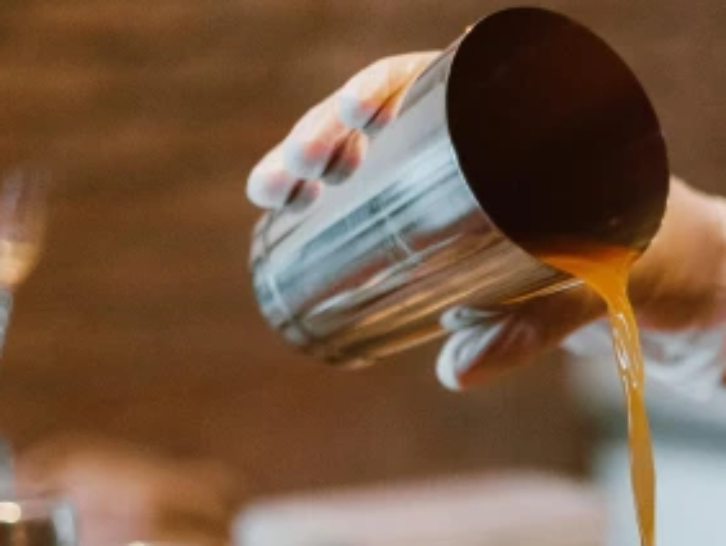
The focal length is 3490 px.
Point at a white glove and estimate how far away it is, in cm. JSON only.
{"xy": [665, 279], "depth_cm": 119.0}
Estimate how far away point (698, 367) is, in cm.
124.3
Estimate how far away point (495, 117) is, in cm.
101.9
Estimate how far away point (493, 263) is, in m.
0.997
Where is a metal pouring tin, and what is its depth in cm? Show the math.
Position in the image: (469, 194)
Opposite edges: (274, 323), (634, 81)
Span in the image = √((634 - 274)² + (323 - 81)²) = 434 px
Physical span ≈ 12.8 cm
Depth = focal length · physical span / span in the image = 3490 · 12.8 / 434 = 102.9 cm
